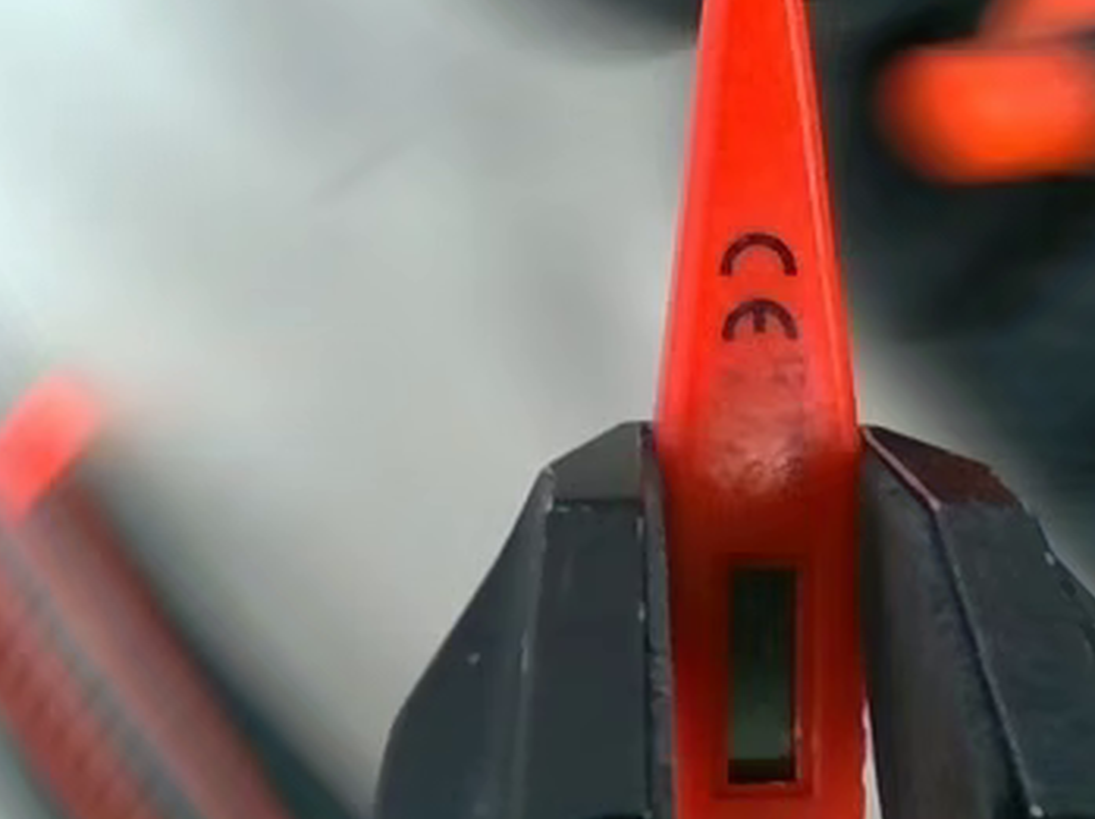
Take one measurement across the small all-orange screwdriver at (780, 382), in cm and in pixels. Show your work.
Actual size ~ 1.4 cm
Opposite edges: (659, 385), (850, 381)
Size in pixels = sqrt((850 - 659)**2 + (385 - 381)**2) = 191 px
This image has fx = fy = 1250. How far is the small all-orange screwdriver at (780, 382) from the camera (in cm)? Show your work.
Depth = focal length * actual size / size in pixels = 1250 * 1.4 / 191 = 9.2 cm
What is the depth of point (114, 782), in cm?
16.3
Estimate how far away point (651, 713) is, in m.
0.064
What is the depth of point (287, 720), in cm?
17.8
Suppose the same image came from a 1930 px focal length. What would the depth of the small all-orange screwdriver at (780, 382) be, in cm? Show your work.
Depth = focal length * actual size / size in pixels = 1930 * 1.4 / 191 = 14.1 cm
